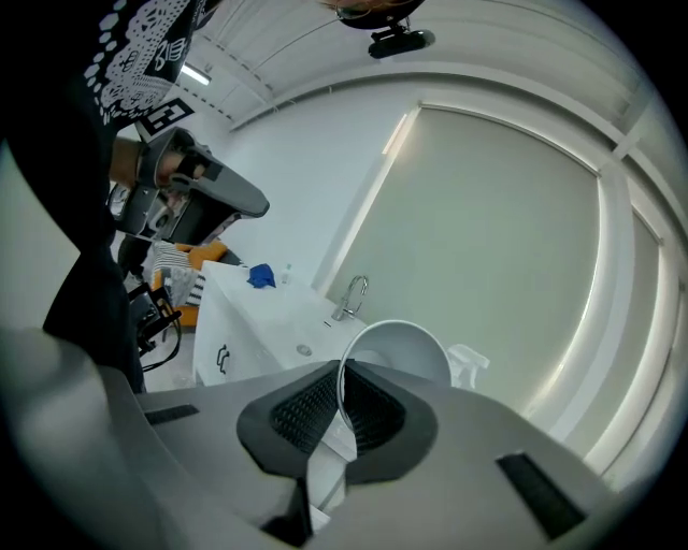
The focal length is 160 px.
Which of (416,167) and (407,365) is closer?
(407,365)

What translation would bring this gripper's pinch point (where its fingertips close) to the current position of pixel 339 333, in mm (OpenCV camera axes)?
(-11, 182, 581)

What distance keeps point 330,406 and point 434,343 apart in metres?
0.089

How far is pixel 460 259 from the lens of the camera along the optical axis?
2.425 feet

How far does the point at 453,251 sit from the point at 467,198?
34.8cm

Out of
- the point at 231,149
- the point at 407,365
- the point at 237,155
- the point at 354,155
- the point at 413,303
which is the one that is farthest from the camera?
the point at 231,149

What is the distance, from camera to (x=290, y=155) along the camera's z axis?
124.4 cm

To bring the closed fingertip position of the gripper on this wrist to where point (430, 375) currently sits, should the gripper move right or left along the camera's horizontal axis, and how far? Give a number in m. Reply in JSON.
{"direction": "right", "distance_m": 0.079}

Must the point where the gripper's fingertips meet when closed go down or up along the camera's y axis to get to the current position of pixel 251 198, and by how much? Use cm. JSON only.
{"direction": "up", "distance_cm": 14.4}

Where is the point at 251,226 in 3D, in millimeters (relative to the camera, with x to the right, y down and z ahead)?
(-862, -507, 1345)

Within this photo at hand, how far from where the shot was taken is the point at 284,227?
3.662 feet

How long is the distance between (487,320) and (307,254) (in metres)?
1.076

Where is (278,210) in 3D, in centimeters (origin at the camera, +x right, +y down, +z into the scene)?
(-51.4, -56.3, 117.8)

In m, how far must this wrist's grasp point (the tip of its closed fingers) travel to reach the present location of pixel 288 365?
0.293

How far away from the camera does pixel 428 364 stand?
4.50 inches

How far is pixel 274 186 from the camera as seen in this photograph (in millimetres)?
1267

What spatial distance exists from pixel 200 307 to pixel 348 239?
942mm

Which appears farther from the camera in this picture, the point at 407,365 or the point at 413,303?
the point at 413,303

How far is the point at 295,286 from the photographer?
92.6cm

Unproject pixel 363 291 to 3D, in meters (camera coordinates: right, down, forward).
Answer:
(0.081, 0.045, 0.624)

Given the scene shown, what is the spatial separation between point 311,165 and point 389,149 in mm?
596

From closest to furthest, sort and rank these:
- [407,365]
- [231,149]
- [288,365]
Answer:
[407,365] → [288,365] → [231,149]

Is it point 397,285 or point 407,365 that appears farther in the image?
point 397,285

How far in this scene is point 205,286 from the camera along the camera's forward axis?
2.072 ft

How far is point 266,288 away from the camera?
29.75 inches

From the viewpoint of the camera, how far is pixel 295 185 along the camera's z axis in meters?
1.135

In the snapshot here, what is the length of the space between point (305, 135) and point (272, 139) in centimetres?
68.1
